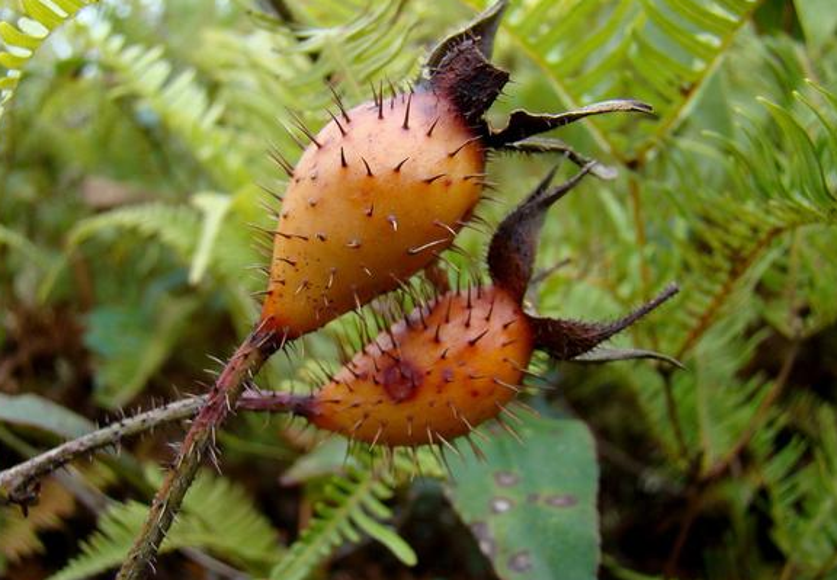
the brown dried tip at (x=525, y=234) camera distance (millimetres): 150
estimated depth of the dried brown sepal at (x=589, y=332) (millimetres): 147
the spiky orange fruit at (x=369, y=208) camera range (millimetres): 136
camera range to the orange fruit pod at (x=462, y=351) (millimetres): 144
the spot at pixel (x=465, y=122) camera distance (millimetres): 141
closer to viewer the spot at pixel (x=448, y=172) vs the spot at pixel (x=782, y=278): spot at pixel (x=448, y=172)
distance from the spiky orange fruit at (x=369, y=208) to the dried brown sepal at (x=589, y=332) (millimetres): 29
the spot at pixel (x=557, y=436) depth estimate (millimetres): 188
